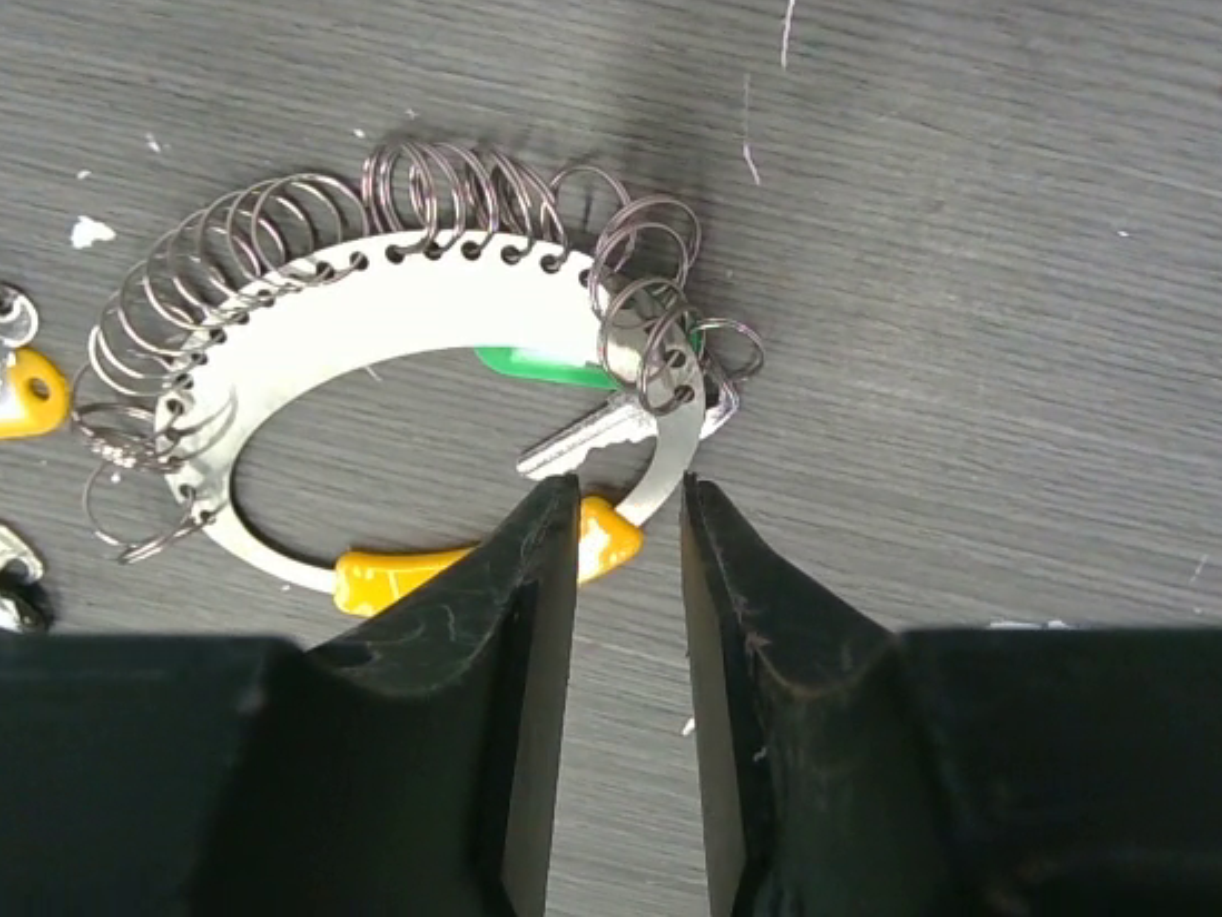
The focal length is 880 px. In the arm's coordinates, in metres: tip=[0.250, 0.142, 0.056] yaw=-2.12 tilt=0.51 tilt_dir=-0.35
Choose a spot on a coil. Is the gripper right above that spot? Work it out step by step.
Coil: at (230, 261)
Spot straight below the gripper: (649, 415)
Error right in the image ≈ -0.091 m
Error up in the image ≈ 0.029 m
Image right, in the arm's axes = (cos(yaw), sin(yaw)) = (cos(-2.12), sin(-2.12)) = (-0.522, -0.853)
Image up, in the arm's axes = (-sin(yaw), cos(yaw)) = (0.853, -0.522)
Move = error right × image right + error up × image up = -0.091 × (-0.522, -0.853) + 0.029 × (0.853, -0.522) = (0.072, 0.062) m
New position = tip + move = (0.250, 0.142) + (0.072, 0.062) = (0.322, 0.204) m
Length of the move = √(0.072² + 0.062²) = 0.095 m
Lined up (within 0.02 m)? 0.095 ≥ 0.02, so no
